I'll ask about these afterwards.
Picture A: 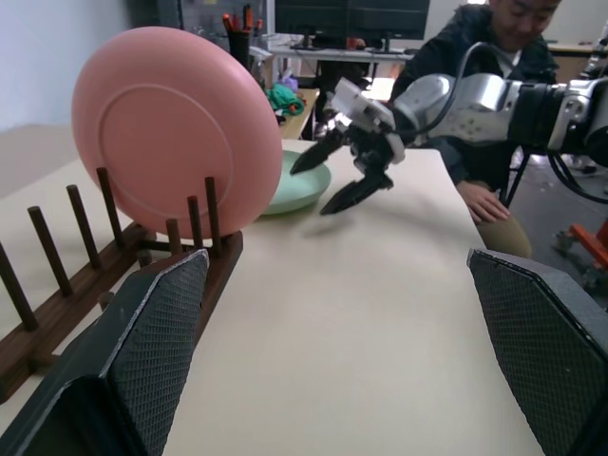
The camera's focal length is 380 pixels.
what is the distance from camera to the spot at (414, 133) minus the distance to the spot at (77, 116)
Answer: ~104 millimetres
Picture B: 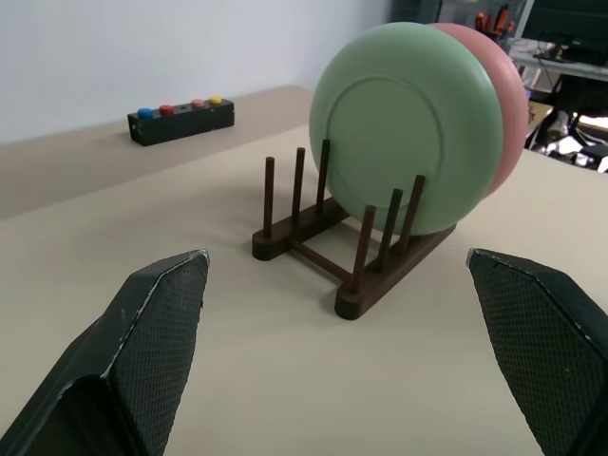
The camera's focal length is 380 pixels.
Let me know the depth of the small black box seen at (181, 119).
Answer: ~585 millimetres
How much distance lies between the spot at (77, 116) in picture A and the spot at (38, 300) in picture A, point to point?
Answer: ~159 millimetres
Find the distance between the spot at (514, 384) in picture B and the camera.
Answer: ~80 millimetres
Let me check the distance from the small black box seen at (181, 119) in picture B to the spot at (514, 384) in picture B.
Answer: ~595 millimetres
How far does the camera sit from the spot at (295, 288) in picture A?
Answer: ~338 millimetres
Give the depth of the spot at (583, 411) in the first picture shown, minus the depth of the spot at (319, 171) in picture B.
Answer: -325 millimetres
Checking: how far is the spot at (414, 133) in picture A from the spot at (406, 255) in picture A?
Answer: ~137 millimetres
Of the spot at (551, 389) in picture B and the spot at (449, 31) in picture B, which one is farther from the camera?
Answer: the spot at (449, 31) in picture B
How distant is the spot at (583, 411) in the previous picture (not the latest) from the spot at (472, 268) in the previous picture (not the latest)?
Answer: ~45 millimetres
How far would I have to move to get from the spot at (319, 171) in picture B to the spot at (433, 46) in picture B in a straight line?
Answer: ~155 millimetres
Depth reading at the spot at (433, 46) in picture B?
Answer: ~281 millimetres
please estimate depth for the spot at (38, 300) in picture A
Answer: ~311 millimetres
